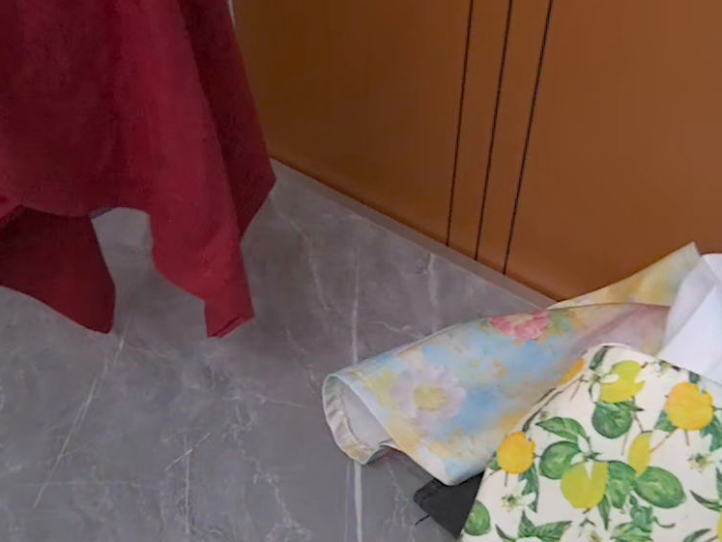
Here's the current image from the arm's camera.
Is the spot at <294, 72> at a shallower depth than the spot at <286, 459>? no
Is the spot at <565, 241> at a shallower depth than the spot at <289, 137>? yes
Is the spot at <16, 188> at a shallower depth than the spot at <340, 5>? yes
